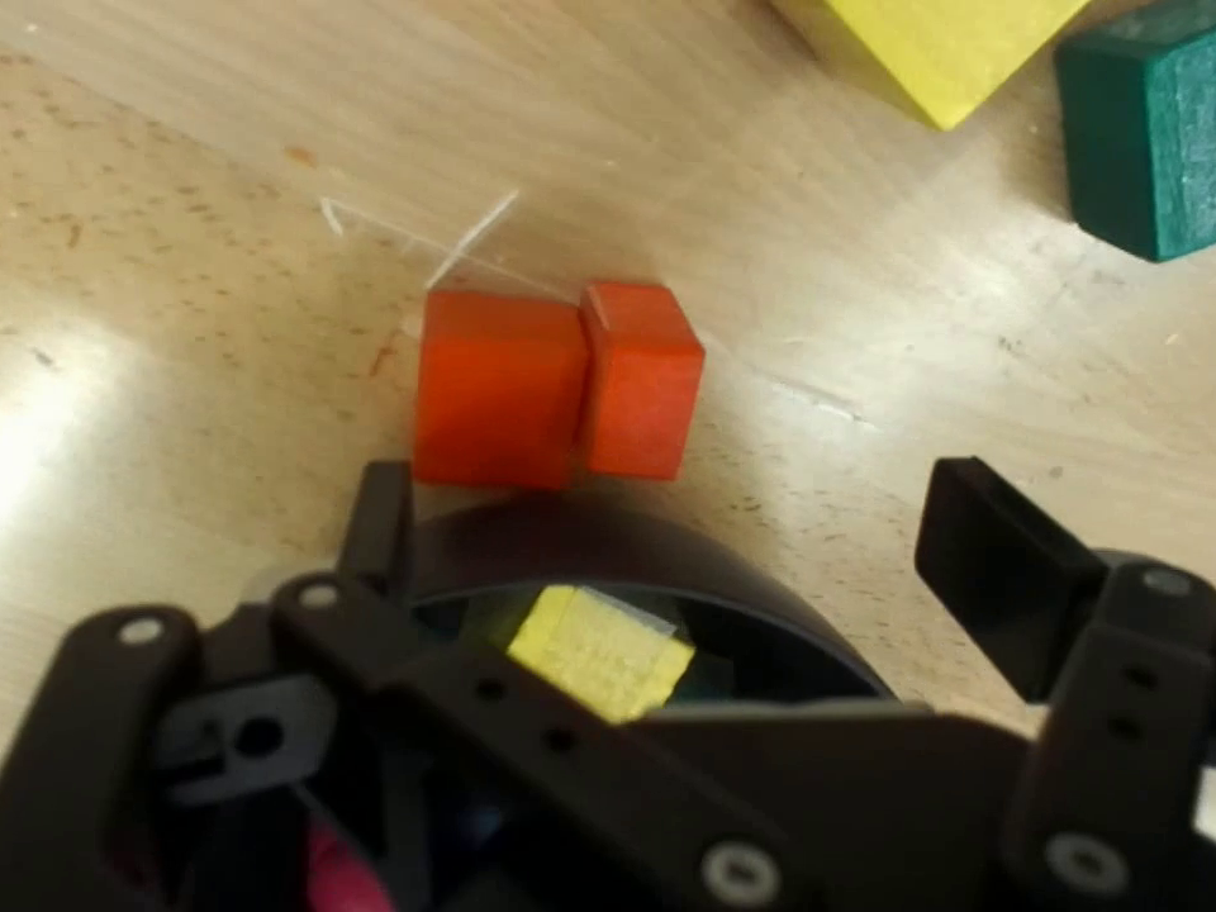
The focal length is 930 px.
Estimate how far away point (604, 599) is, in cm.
20.3
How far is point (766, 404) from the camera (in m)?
0.221
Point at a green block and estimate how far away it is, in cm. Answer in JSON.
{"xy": [1197, 77], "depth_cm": 16.3}
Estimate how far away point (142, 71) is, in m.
0.178
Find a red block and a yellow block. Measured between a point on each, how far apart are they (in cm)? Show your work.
Red block: at (504, 346), depth: about 18.0 cm
Yellow block: at (589, 644), depth: about 20.5 cm
Gap across the image: about 6.5 cm
Depth gap = 20.5 - 18.0 = 2.5 cm
Distance = sqrt(gap across the image^2 + depth gap^2) = sqrt(6.5^2 + 2.5^2) = 7.0 cm
